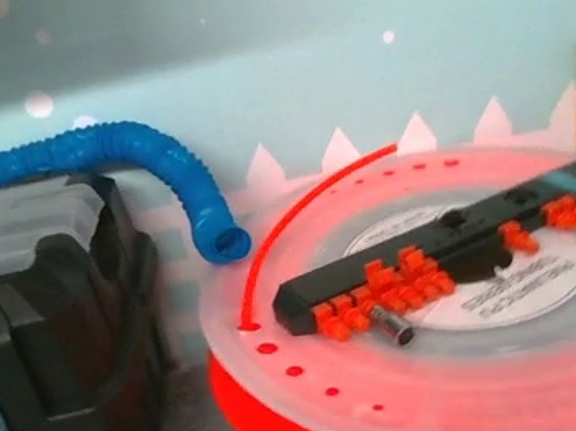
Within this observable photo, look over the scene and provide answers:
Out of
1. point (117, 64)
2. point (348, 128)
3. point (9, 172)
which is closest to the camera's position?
point (9, 172)

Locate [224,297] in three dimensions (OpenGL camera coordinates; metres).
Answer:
(-0.034, -0.044, -0.339)

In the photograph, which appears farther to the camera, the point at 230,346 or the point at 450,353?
the point at 230,346

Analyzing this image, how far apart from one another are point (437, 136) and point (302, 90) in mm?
110

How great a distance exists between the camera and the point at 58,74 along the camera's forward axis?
1.450ft

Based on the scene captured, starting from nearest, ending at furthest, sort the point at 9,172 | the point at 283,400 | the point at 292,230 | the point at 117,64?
the point at 283,400
the point at 292,230
the point at 9,172
the point at 117,64

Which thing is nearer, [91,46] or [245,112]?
[91,46]

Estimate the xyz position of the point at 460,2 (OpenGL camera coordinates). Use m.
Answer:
(0.119, 0.147, -0.460)

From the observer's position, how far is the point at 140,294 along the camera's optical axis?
1.323 ft

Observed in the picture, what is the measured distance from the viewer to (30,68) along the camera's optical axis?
43.8 centimetres

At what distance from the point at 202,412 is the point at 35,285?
19.8 cm

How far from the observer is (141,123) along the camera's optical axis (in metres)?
0.462

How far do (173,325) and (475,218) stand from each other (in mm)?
265

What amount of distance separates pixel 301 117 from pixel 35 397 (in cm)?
27.5

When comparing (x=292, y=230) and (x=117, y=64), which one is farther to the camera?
(x=117, y=64)

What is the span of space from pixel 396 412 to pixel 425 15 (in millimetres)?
303

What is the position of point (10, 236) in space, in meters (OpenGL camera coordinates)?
(-0.141, -0.011, -0.319)

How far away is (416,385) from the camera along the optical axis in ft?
0.879

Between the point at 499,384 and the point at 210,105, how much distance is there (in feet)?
0.953

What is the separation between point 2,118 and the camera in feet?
1.469

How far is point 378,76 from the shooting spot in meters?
0.474

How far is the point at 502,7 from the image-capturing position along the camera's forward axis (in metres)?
0.464

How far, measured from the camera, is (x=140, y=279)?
413 mm
